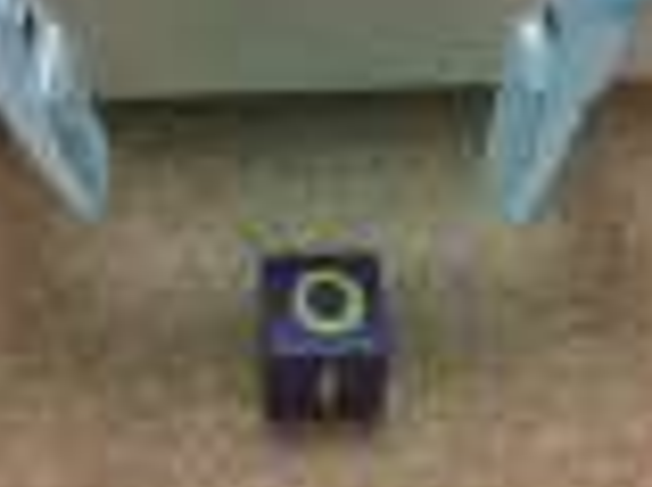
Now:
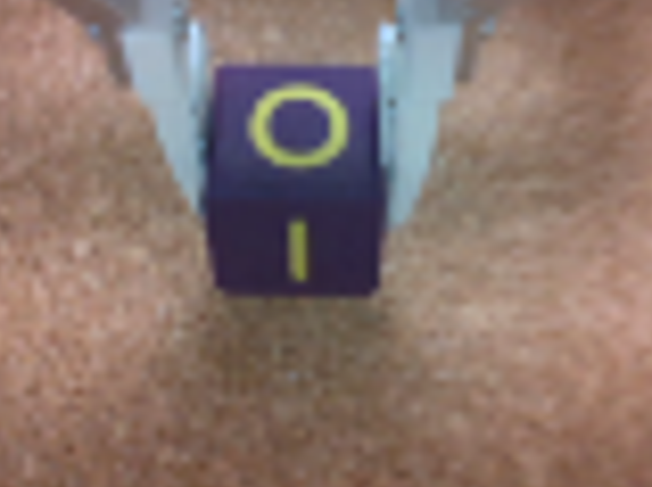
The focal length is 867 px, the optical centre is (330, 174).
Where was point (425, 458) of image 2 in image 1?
out of view
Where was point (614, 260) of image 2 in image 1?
[641, 374]
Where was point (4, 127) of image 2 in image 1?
[115, 319]
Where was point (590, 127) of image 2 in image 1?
[596, 262]
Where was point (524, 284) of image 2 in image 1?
[575, 405]
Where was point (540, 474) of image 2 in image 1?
out of view
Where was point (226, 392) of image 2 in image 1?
out of view
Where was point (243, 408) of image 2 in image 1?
out of view
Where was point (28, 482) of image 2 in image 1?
out of view
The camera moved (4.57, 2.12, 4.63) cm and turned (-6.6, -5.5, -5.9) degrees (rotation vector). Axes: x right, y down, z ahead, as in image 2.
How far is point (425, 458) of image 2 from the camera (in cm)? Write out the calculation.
Same point in image 1: out of view, so can't triangulate
Depth by eye ≈ 19.5 cm
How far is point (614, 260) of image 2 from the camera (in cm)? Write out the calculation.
Same point in image 1: (641, 374)
Lens distortion: small
With the camera's turn undone = (641, 374) rotated by (6.6, 5.5, 5.9) degrees = (712, 312)
Disparity in x = 712 − 614 = 98 px
Pixels from centre = 712 − 330 = 382 px
Depth = (focal length × move right − pixels from centre × move ahead) ÷ disparity = (867 × 4.57 − 382 × 4.63) ÷ 98 = (3962.19 − 1768.66) ÷ 98 = 2193.53 ÷ 98 = 22.4 cm
